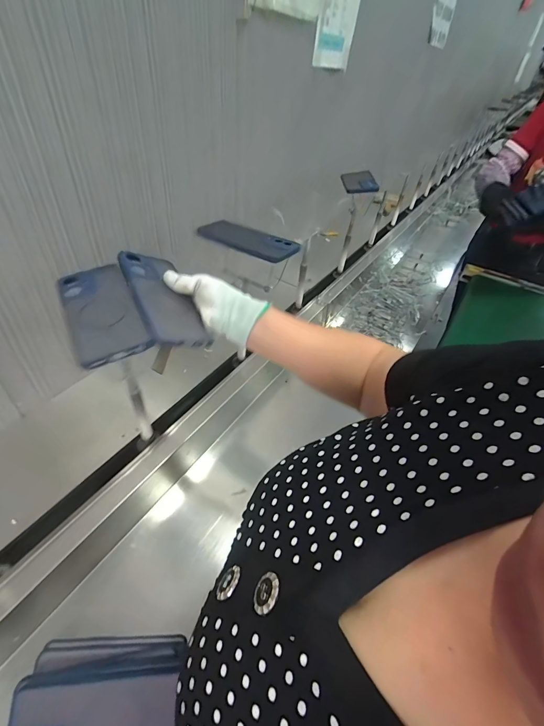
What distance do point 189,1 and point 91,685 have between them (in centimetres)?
92.4

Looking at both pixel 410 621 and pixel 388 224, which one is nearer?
pixel 410 621

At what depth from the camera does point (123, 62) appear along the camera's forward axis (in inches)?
20.27

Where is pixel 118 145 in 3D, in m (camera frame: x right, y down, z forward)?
(-0.246, -0.350, 0.559)

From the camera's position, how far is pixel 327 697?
180mm

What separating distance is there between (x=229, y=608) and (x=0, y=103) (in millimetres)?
588

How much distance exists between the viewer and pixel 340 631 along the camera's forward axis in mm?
198

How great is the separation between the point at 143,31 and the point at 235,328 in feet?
1.573

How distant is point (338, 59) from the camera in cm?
98.3

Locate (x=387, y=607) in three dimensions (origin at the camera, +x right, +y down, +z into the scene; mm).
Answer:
(63, 133, 190)

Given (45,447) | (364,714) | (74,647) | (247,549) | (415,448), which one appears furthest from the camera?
(45,447)

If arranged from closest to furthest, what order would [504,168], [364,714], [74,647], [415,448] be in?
[364,714]
[415,448]
[74,647]
[504,168]

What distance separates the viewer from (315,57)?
2.943 ft

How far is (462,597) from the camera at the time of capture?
170mm

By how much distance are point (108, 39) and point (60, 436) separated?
2.072ft

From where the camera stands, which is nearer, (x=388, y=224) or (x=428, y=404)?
(x=428, y=404)

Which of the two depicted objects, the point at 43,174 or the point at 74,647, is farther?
the point at 43,174

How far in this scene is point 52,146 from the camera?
1.560 feet

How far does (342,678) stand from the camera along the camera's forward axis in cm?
18.2

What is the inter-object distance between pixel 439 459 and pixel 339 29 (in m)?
1.242

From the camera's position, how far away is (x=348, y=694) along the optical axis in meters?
0.176

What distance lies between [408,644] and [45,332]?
63.2 centimetres

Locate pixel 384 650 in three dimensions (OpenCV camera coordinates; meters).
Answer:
(0.058, 0.148, 0.179)
